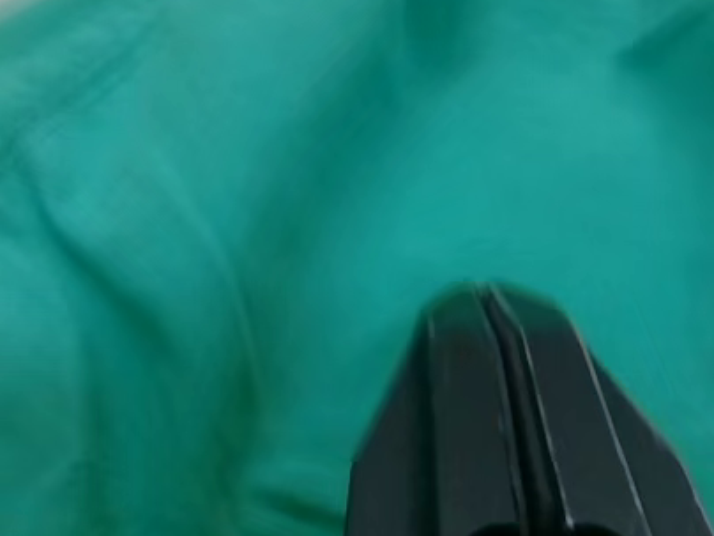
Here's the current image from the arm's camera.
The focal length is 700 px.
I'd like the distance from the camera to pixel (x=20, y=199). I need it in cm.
Close to 9.8 centimetres.

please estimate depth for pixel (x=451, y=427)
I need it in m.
Close to 0.064 metres.

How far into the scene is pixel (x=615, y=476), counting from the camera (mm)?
The depth is 60 millimetres.

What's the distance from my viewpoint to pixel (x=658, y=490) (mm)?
Approximately 60 millimetres.

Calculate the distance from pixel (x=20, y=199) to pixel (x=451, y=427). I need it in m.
About 0.069 metres.

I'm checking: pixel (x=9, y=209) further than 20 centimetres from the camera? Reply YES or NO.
NO

